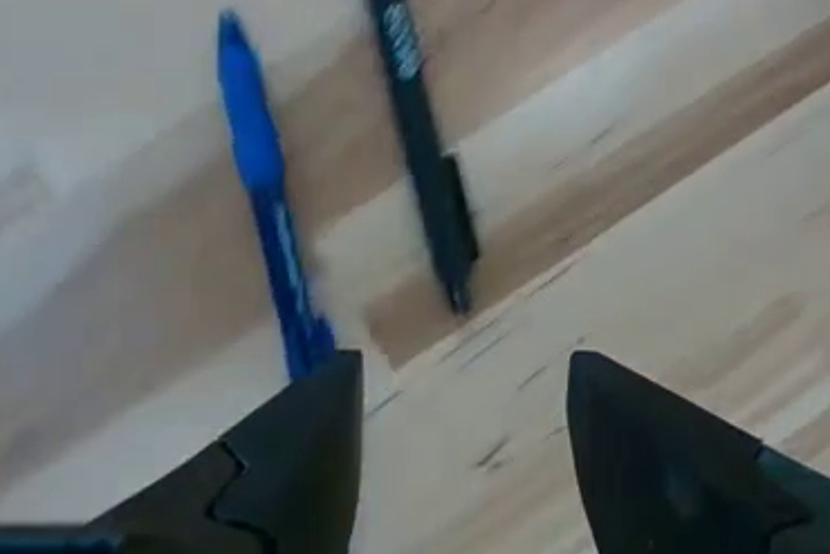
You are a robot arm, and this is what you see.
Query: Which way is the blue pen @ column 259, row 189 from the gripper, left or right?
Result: left
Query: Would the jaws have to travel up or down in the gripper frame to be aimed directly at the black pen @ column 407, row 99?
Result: up
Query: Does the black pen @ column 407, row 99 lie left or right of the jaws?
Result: left
